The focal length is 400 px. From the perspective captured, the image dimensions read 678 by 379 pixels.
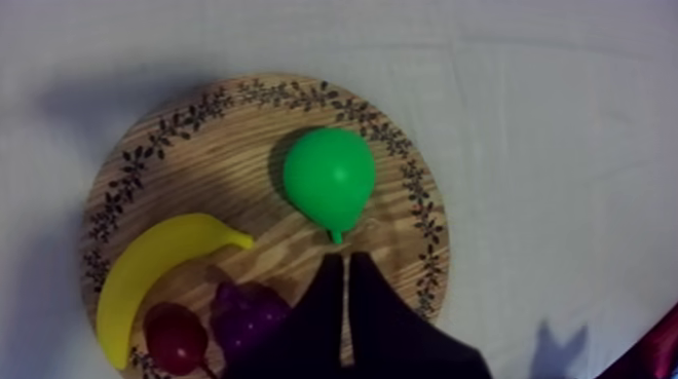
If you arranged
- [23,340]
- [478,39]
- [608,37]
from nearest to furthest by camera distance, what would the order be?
[23,340], [478,39], [608,37]

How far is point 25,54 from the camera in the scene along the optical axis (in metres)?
0.25

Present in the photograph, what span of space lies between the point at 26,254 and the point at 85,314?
0.07 metres

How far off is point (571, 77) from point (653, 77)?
0.972 feet

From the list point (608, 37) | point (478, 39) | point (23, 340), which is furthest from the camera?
point (608, 37)

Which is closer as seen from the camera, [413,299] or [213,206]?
[213,206]

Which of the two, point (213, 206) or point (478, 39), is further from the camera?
point (478, 39)

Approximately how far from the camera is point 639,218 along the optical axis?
1.665ft

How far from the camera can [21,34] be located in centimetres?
24.9

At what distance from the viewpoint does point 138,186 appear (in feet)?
0.94

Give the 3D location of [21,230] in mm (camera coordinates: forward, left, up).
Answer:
(258, 272, -34)

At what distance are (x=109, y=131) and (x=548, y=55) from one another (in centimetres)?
50.1

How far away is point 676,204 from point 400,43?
0.64m

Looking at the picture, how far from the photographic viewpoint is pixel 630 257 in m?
0.50

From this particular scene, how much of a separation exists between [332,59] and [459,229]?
21.0cm

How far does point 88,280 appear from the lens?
27.2 centimetres

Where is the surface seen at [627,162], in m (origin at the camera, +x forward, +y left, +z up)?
(0.496, -0.446, 0.042)

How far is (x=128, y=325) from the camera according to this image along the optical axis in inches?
10.04

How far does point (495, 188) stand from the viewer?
0.41 metres

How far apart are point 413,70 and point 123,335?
0.35 meters

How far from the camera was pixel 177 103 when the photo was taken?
0.957 ft

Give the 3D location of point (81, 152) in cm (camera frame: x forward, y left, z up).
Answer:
(27.7, 21.2, 3.1)

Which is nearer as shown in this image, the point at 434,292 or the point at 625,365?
the point at 434,292
